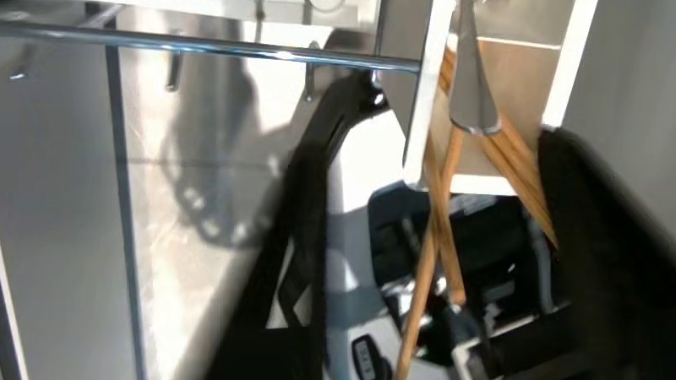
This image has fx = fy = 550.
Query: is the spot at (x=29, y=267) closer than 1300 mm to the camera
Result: yes
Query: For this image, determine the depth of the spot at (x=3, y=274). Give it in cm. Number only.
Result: 47.9
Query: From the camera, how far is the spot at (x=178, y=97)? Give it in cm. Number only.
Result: 90.4
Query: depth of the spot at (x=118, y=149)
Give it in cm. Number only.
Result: 87.5
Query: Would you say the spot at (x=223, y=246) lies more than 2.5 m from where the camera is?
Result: no
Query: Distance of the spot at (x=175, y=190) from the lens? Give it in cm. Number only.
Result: 96.5
